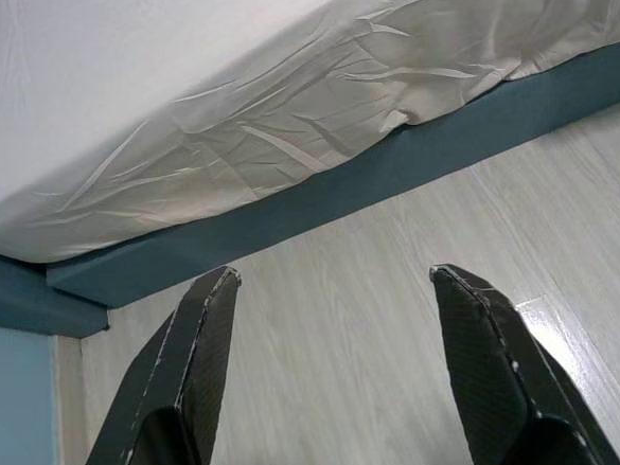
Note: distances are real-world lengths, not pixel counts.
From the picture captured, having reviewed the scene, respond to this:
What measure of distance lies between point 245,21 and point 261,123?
0.125 meters

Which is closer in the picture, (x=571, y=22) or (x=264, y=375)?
(x=571, y=22)

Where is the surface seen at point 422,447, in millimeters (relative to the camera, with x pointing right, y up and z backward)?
(178, -342, -682)

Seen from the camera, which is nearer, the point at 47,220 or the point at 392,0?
the point at 392,0

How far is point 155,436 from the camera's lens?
0.220 ft

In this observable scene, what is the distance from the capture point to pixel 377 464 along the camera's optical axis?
690mm

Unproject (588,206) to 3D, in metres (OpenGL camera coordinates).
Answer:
(0.480, 0.046, -0.744)

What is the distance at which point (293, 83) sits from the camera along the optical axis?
21.23 inches

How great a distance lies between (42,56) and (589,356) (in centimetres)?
97.2

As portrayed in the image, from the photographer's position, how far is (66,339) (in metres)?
0.876

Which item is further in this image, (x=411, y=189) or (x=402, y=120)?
(x=411, y=189)

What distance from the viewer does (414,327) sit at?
2.456 feet

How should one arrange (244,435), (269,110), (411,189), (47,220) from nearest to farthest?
(269,110) < (47,220) < (244,435) < (411,189)

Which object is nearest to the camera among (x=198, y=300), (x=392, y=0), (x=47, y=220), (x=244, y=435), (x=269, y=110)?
(x=198, y=300)

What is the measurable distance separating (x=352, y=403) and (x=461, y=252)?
1.066ft

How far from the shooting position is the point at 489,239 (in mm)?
767

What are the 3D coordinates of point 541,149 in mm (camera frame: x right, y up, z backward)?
(430, 154, -805)

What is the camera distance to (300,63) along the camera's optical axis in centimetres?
52.1

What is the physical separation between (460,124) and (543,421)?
70.1 centimetres

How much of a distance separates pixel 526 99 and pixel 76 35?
722 mm

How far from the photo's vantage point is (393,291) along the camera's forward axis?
781mm

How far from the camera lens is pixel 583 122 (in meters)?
0.805

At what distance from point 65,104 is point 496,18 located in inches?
23.34
